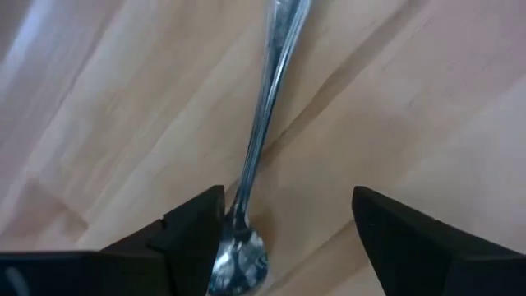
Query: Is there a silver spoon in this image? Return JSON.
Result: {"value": true}
